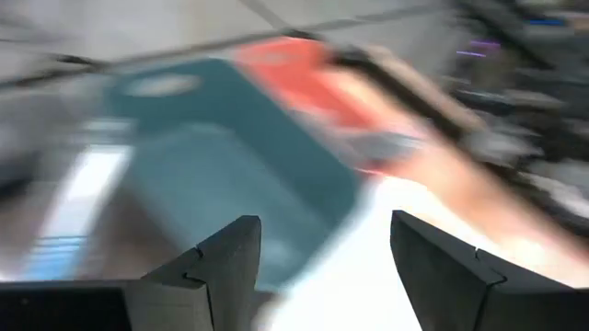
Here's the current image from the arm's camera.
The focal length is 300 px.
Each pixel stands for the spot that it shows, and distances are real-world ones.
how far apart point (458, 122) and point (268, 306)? Approx. 55.4 centimeters.
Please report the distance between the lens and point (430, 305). Approx. 8.0 centimeters.
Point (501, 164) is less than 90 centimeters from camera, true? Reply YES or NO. YES.
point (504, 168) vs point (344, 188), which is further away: Point (504, 168).
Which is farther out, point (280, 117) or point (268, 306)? Point (280, 117).
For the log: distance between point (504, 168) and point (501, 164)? Approx. 1.0 centimeters.
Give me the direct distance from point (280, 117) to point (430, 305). Approx. 22.9 centimeters.
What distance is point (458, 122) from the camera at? Approx. 57.6 centimeters.
